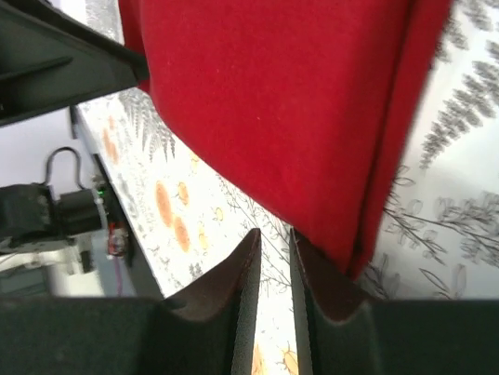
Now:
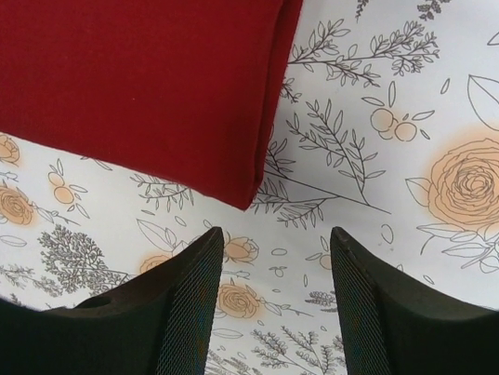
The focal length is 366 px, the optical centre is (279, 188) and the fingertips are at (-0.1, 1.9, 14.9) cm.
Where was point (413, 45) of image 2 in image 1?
[494, 227]
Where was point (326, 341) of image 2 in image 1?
out of view
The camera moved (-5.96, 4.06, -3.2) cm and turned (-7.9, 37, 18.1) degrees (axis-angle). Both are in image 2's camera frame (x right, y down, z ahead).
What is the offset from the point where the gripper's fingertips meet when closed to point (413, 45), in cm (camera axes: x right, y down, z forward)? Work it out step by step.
Same point in image 1: (494, 227)
Lens distortion: small
Corrected for the turn = (494, 227) rotated by (7.9, -37, -18.1) degrees = (234, 149)
Disparity in x = 234 − 413 = -179 px
Pixels from centre = 234 − 279 = -45 px
Depth = (focal length × move right − pixels from centre × move ahead) / disparity = (366 × (-5.96) − (-45) × (-3.2)) / (-179) = (-2181.36 − 144) / (-179) = -2325.36 / (-179) = 13.0 cm
Right of the camera = (x − centre x) × depth / focal length = (413 − 279) × 13.0 / 366 = 4.8 cm
Down from the camera = (y − centre y) × depth / focal length = (45 − 188) × 13.0 / 366 = -5.1 cm
From the fingertips = (right, down, depth) − fingertips = (4.8, -5.1, 13.0) − (-0.1, 1.9, 14.9) = (4.9, -7.0, -1.9) cm
Would closing now pinch that exact spot? no
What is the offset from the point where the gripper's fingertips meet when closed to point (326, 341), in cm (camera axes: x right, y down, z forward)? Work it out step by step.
Same point in image 1: out of view, so can't triangulate
Depth by eye ≈ 21.2 cm
Right of the camera = (x − centre x) × depth / focal length = (326 − 279) × 21.2 / 366 = 2.7 cm
Down from the camera = (y − centre y) × depth / focal length = (341 − 188) × 21.2 / 366 = 8.9 cm
From the fingertips = (right, down, depth) − fingertips = (2.7, 8.9, 21.2) − (-0.1, 1.9, 14.9) = (2.8, 7.0, 6.3) cm
Would closing now pinch that exact spot? no
